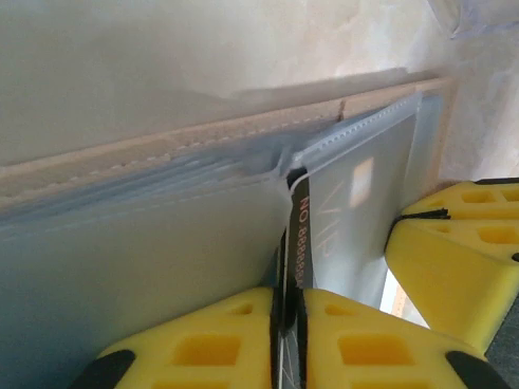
Input: Must the jaws be moved left so they line up with the card holder at (115, 258)? (Y/N)
Output: Y
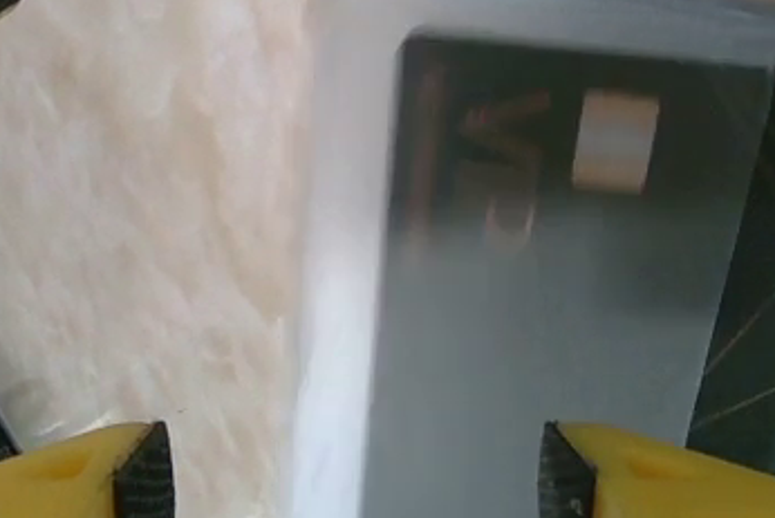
Input: Must the jaws be moved left so they line up with the dark credit card at (621, 281)? (Y/N)
Output: N
